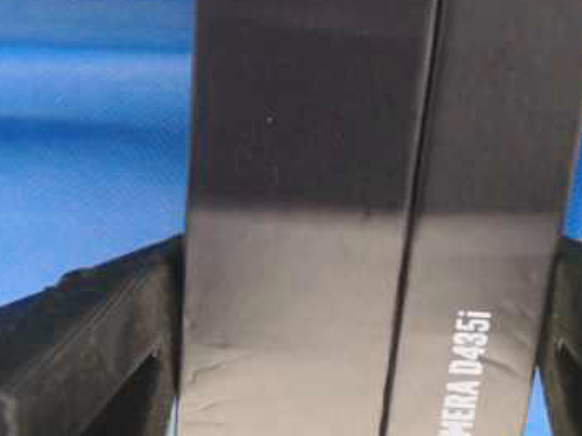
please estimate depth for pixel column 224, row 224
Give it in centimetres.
14.7
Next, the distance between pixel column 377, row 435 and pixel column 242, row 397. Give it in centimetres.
2.1
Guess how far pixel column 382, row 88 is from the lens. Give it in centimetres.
13.7
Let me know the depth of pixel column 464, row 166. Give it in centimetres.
14.3
